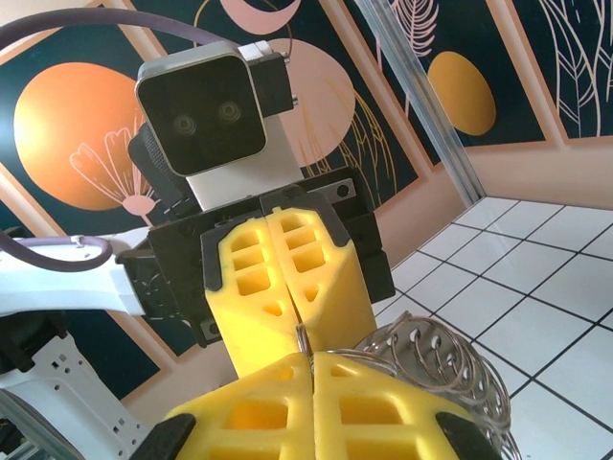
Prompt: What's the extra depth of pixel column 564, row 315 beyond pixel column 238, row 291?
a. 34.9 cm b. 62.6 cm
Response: a

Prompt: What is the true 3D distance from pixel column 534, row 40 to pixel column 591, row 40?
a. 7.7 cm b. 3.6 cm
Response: a

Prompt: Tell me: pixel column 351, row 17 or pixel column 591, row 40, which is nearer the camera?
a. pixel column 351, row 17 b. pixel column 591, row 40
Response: b

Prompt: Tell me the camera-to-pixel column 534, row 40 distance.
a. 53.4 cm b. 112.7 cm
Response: a

